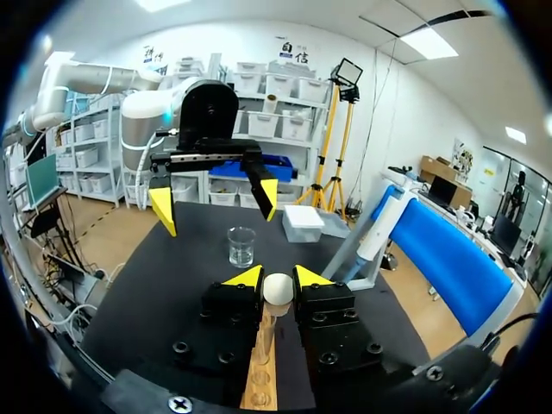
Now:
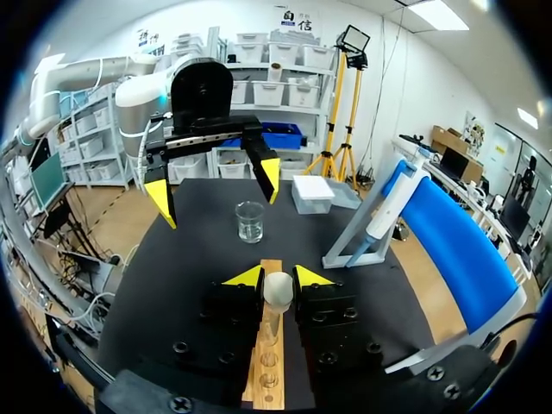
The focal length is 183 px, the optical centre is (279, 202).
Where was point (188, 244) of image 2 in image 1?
[178, 265]
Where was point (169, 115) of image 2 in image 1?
[174, 131]
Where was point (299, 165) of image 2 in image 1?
[289, 197]
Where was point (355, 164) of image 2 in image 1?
[344, 197]
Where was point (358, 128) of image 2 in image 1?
[348, 161]
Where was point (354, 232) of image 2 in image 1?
[343, 257]
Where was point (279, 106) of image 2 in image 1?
[272, 138]
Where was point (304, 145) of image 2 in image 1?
[295, 177]
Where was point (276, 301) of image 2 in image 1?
moved
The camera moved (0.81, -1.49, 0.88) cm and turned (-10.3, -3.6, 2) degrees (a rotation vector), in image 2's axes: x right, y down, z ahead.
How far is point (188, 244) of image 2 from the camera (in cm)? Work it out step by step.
Match in image 1: (178, 265)
Lens distortion: too large to triangulate
Depth by eye ≈ 40.7 cm
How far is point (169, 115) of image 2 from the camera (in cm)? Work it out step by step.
Match in image 1: (174, 131)
Lens distortion: too large to triangulate
Depth by eye ≈ 19.0 cm
